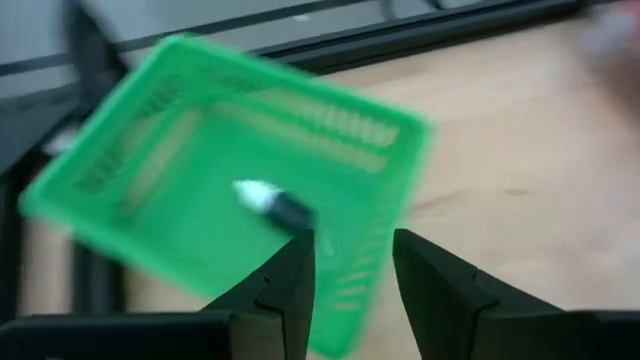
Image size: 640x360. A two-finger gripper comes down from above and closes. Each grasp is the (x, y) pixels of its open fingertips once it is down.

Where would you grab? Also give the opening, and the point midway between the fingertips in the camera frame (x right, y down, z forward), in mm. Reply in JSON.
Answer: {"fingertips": [[249, 234], [292, 179]], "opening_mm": 41, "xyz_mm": [-30, 13, 190]}

